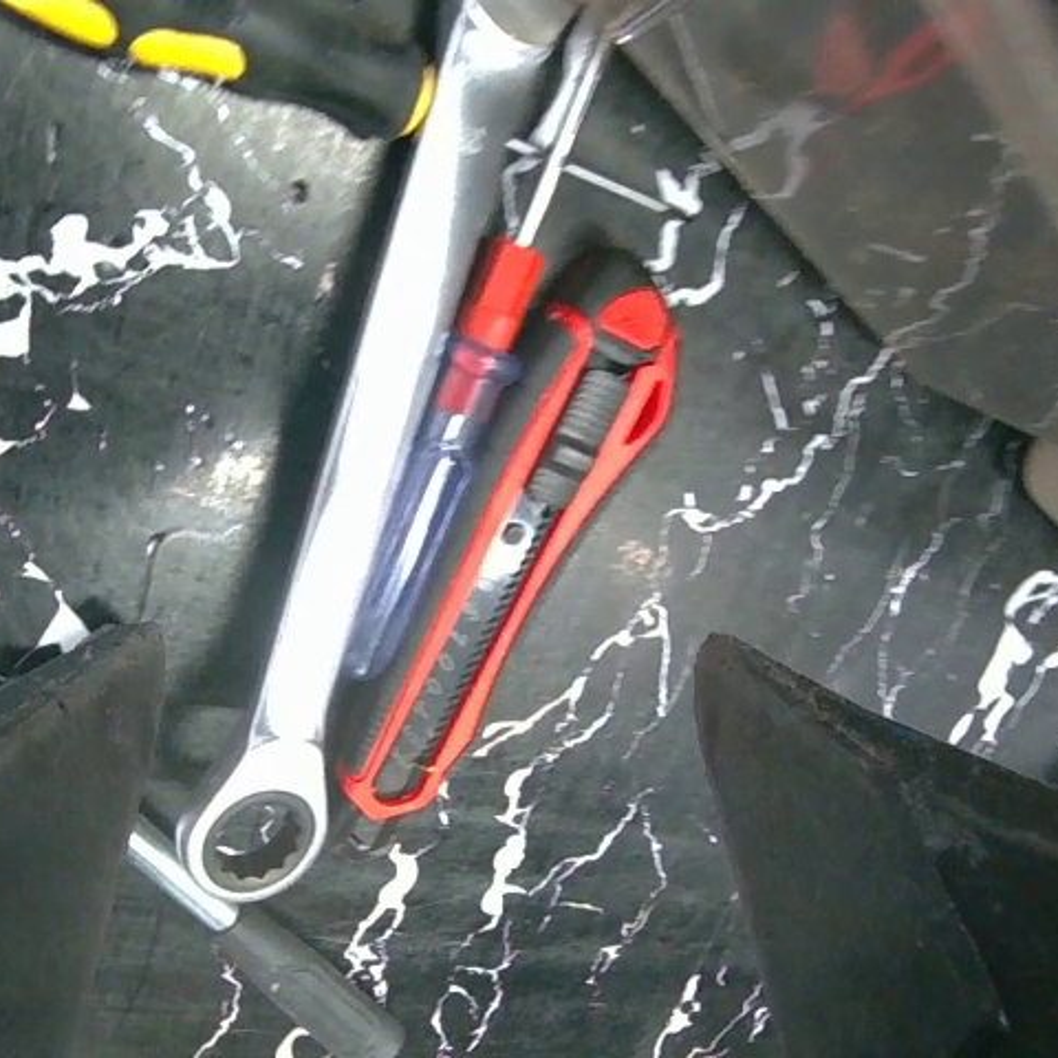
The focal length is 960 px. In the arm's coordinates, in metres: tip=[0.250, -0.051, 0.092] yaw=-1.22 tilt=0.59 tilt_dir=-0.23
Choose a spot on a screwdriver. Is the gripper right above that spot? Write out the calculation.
Screwdriver: at (283, 49)
Going straight down, the gripper lands at: (327, 515)
Error right in the image: about -0.005 m
Error up in the image: about 0.089 m
Image right, in the arm's axes = (cos(yaw), sin(yaw)) = (cos(-1.22), sin(-1.22)) = (0.344, -0.939)
Image up, in the arm's axes = (-sin(yaw), cos(yaw)) = (0.939, 0.344)
Move = error right * image right + error up * image up = -0.005 * (0.344, -0.939) + 0.089 * (0.939, 0.344) = (0.082, 0.035) m
Target = tip + move = (0.250, -0.051) + (0.082, 0.035) = (0.332, -0.016) m
Length of the move = sqrt(0.082^2 + 0.035^2) = 0.089 m
Lined up (within 0.02 m)? 0.089 >= 0.02, so no
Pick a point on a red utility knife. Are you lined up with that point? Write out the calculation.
Red utility knife: at (602, 408)
Going straight down, the gripper lands at: (327, 515)
Error right in the image: about 0.062 m
Error up in the image: about 0.019 m
Image right, in the arm's axes = (cos(yaw), sin(yaw)) = (cos(-1.22), sin(-1.22)) = (0.344, -0.939)
Image up, in the arm's axes = (-sin(yaw), cos(yaw)) = (0.939, 0.344)
Move = error right * image right + error up * image up = 0.062 * (0.344, -0.939) + 0.019 * (0.939, 0.344) = (0.039, -0.052) m
Target = tip + move = (0.250, -0.051) + (0.039, -0.052) = (0.289, -0.103) m
Length of the move = sqrt(0.039^2 + (-0.052)^2) = 0.065 m
Lined up (within 0.02 m)? 0.065 >= 0.02, so no
